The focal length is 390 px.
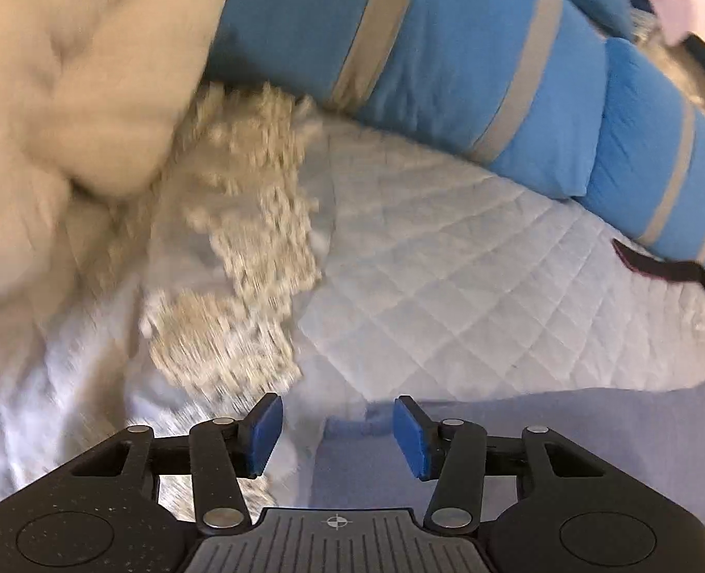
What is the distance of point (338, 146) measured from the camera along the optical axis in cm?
39.0

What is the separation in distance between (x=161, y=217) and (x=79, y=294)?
0.08 m

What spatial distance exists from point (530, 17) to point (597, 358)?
1.387ft

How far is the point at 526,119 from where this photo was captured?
0.45 metres

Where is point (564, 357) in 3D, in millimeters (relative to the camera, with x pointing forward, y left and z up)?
(291, -181, -57)

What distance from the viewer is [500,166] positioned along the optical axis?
1.621ft

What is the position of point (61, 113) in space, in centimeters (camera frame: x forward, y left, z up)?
(16.4, 17.0, 10.8)

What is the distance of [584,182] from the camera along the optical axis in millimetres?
516

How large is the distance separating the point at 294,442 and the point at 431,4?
17.65 inches

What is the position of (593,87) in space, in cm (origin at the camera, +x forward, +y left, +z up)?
(44.9, -36.8, 31.0)

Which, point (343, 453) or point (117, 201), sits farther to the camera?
point (117, 201)

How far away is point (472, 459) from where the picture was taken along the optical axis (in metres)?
0.08

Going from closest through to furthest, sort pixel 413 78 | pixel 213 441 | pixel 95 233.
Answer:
pixel 213 441, pixel 95 233, pixel 413 78

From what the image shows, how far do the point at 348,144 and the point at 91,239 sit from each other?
0.28 m

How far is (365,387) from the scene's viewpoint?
209 mm

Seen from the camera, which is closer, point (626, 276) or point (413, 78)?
point (413, 78)

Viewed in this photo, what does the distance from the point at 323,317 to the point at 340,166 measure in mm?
191

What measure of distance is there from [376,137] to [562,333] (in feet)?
0.97

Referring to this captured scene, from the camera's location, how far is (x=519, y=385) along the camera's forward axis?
0.25 metres

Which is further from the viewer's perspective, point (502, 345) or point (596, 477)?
point (502, 345)

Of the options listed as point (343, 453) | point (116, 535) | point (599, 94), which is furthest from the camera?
point (599, 94)

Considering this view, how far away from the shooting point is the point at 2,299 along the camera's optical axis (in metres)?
0.16

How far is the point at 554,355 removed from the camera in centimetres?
28.8
